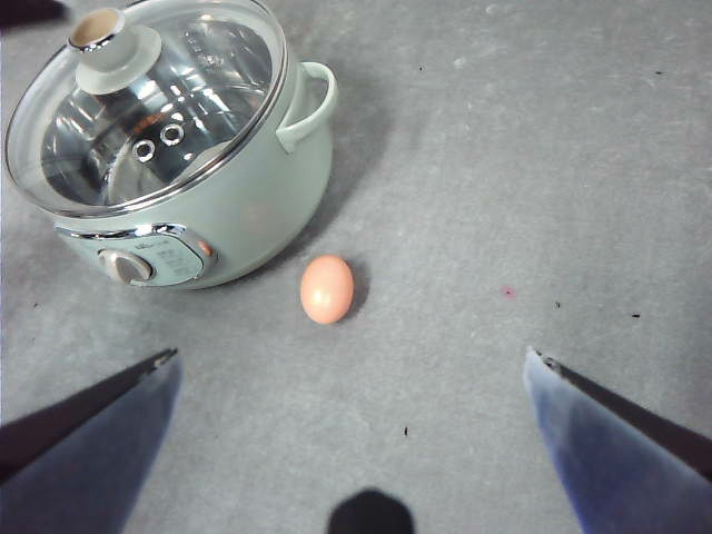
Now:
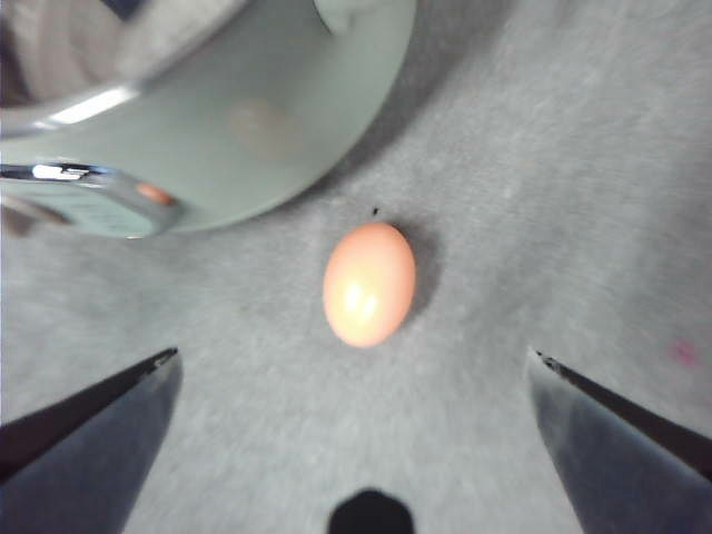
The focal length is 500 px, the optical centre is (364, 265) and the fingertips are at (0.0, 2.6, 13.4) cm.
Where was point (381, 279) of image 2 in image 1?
[333, 284]
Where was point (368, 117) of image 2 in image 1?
[315, 200]
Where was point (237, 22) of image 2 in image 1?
[237, 148]
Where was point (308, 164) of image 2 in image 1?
[282, 229]
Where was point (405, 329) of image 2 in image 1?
[353, 318]
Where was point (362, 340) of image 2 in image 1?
[325, 320]
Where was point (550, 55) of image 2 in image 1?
[410, 163]
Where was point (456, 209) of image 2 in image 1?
[373, 247]
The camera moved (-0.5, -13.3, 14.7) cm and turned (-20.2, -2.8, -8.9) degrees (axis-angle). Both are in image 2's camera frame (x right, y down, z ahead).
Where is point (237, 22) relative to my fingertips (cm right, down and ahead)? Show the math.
Same point in image 1: (237, 148)
Lens distortion: small
Corrected for the turn = (237, 148) rotated by (20.2, 2.8, 8.9) degrees = (281, -82)
Shift in y = -82 − 22 = -104 px
Pixels from centre = -82 − 265 = -347 px
Depth = (focal length × move down − pixels from centre × move ahead) / shift = (500 × (-13.3) − (-347) × 14.7) / (-104) = (-6650 − (-5100.9)) / (-104) = -1549.1 / (-104) = 14.9 cm
Right of the camera = (x − centre x) × depth / focal length = (237 − 364) × 14.9 / 500 = -3.8 cm
Down from the camera = (y − centre y) × depth / focal length = (22 − 265) × 14.9 / 500 = -7.2 cm
From the fingertips = (right, down, depth) − fingertips = (-3.8, -7.2, 14.9) − (0.0, 2.6, 13.4) = (-3.8, -9.8, 1.5) cm
Between the fingers? no
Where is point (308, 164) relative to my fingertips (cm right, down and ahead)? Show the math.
Same point in image 1: (282, 229)
Lens distortion: small
Corrected for the turn = (282, 229) rotated by (20.2, 2.8, 8.9) degrees = (322, 29)
Shift in y = 29 − 164 = -135 px
Pixels from centre = 29 − 265 = -236 px
Depth = (focal length × move down − pixels from centre × move ahead) / shift = (500 × (-13.3) − (-236) × 14.7) / (-135) = (-6650 − (-3469.2)) / (-135) = -3180.8 / (-135) = 23.6 cm
Right of the camera = (x − centre x) × depth / focal length = (308 − 364) × 23.6 / 500 = -2.6 cm
Down from the camera = (y − centre y) × depth / focal length = (164 − 265) × 23.6 / 500 = -4.8 cm
From the fingertips = (right, down, depth) − fingertips = (-2.6, -4.8, 23.6) − (0.0, 2.6, 13.4) = (-2.6, -7.4, 10.2) cm
Between the fingers? no
